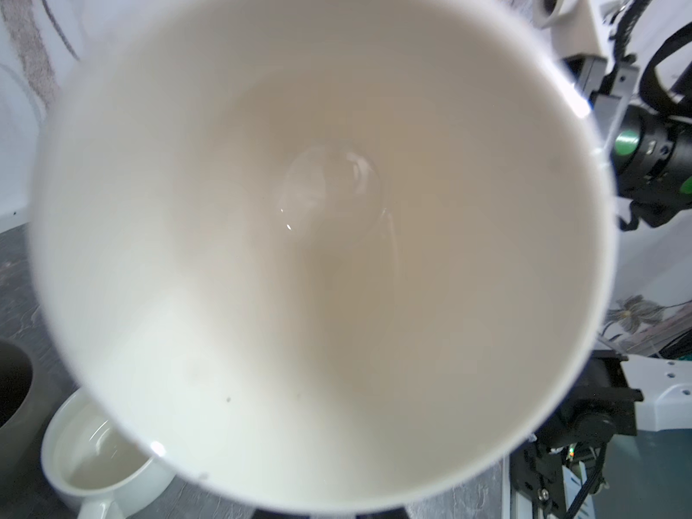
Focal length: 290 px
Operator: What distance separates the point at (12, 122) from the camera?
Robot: Approximately 36.0 centimetres.
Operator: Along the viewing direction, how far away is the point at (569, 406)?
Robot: Approximately 35.7 centimetres.
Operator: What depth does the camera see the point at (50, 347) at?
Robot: Approximately 30.2 centimetres.
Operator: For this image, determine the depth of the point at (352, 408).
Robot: Approximately 7.7 centimetres.
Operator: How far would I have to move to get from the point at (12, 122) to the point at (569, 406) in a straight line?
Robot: Approximately 77.5 centimetres.
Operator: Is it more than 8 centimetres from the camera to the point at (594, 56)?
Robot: Yep.
